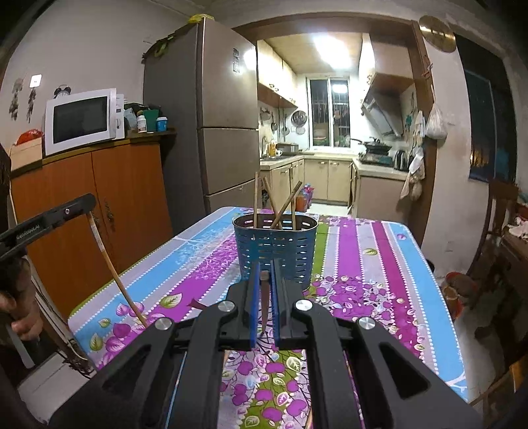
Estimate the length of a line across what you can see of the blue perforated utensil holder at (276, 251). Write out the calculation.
Actual span ≈ 14.2 cm
Edges: (236, 243), (313, 253)
Apparent span = √((313 − 236)² + (253 − 243)²) = 78 px
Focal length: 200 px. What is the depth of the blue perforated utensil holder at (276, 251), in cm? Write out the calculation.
Depth = focal length × actual span / apparent span = 200 × 14.2 / 78 = 36.4 cm
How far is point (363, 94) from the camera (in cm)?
212.8
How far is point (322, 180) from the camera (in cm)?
314.8
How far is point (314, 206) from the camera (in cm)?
320.8
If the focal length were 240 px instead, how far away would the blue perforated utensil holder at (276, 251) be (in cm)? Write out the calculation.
Depth = focal length × actual span / apparent span = 240 × 14.2 / 78 = 43.7 cm
